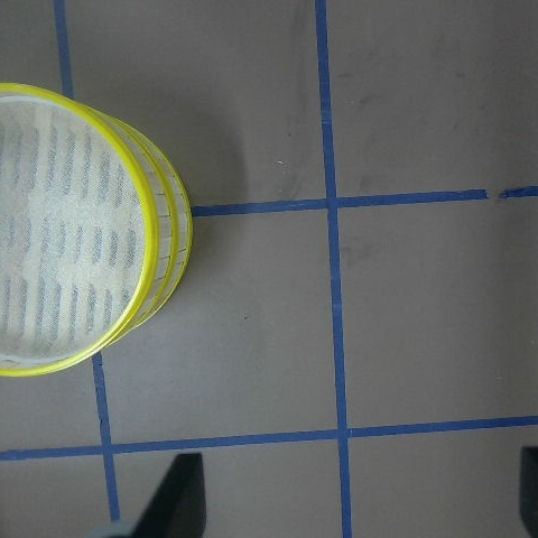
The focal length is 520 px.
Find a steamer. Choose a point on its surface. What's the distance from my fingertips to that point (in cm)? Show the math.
Where the fingertips would meet: at (359, 460), depth ~ 16.0 cm
Steamer: at (59, 224), depth ~ 41.6 cm
Ahead = object depth - fingertip depth = 41.6 - 16.0 = 25.6 cm
Right of the fingertips ~ -22.3 cm
Down from the fingertips ~ -9.3 cm
Distance = sqrt(ahead**2 + right**2 + down**2) = sqrt(25.6**2 + (-22.3)**2 + (-9.3)**2) = 35.2 cm
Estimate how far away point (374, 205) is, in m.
0.51
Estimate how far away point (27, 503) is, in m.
0.54
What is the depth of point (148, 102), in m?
0.49
